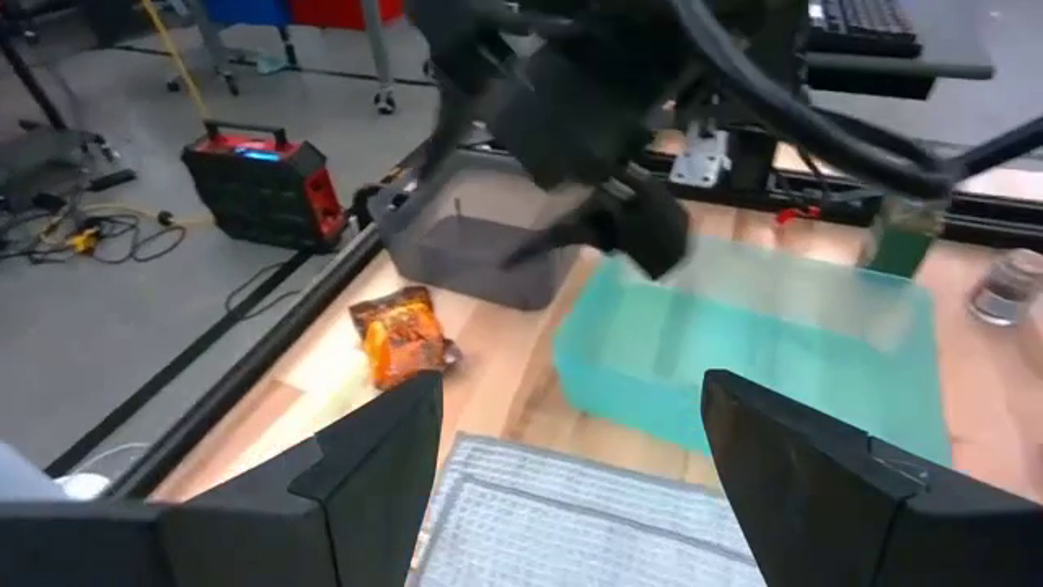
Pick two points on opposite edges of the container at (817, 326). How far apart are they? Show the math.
Physical size ≈ 26.4 cm
Opposite edges: (556, 338), (936, 356)
Size in the image = √((936 - 556)² + (356 - 338)²) = 380 px
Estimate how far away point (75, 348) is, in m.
1.72
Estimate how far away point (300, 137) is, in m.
2.81
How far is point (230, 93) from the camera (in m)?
3.31
